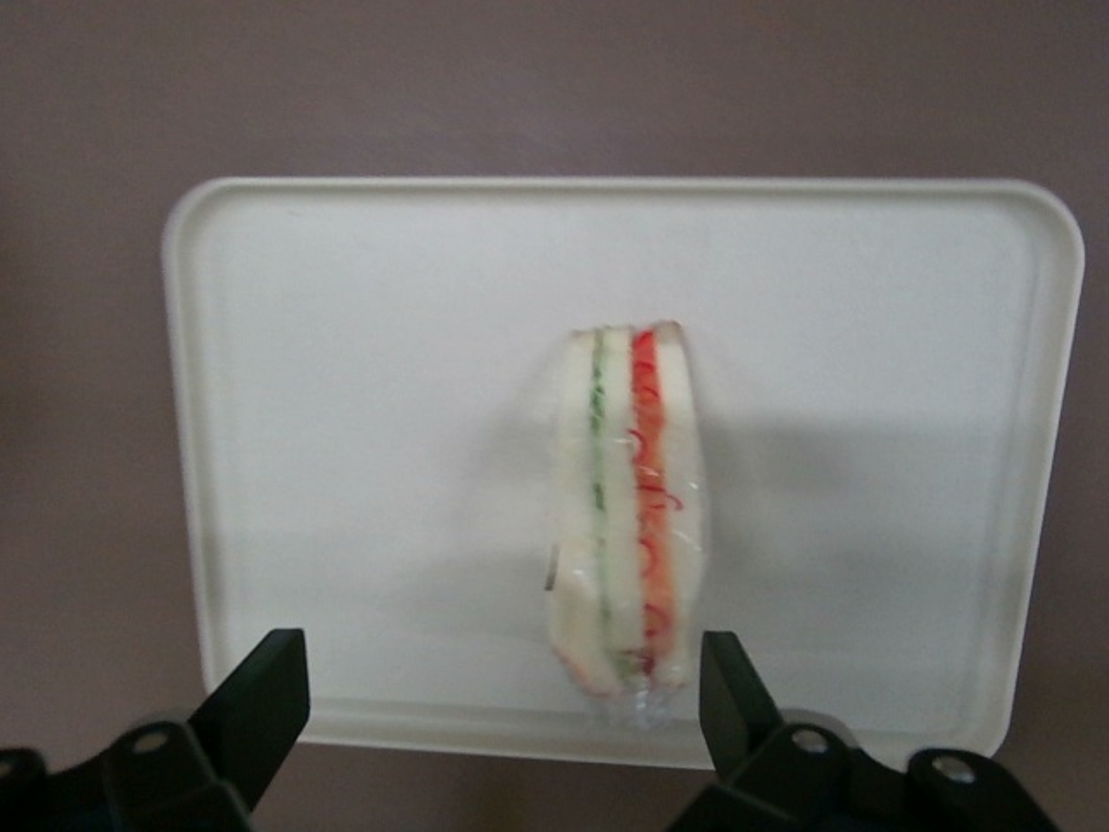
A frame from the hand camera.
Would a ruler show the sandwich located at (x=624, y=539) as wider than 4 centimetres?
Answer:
Yes.
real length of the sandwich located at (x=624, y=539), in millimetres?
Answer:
That's around 149 millimetres.
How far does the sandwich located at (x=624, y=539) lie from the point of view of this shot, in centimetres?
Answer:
Roughly 23.1 centimetres.
